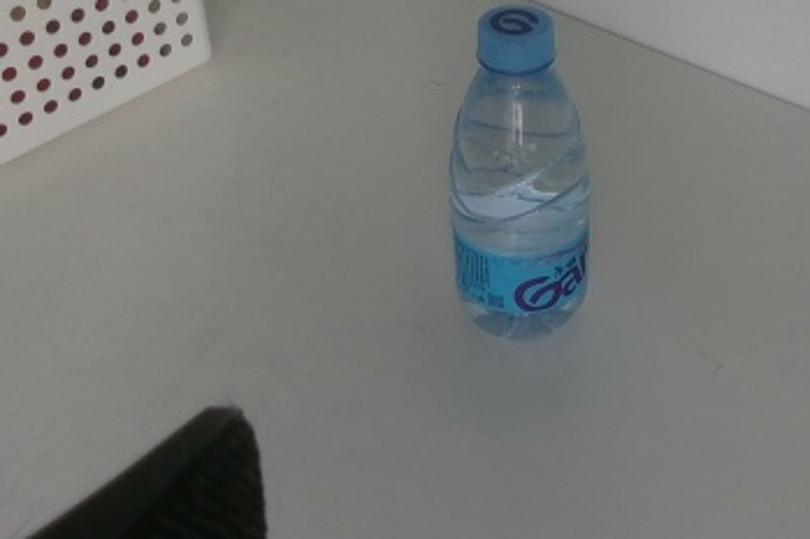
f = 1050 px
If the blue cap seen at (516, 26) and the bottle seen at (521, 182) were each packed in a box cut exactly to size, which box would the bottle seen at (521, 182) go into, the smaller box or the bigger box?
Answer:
The bigger box.
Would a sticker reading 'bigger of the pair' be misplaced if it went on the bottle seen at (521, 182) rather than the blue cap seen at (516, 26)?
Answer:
No.
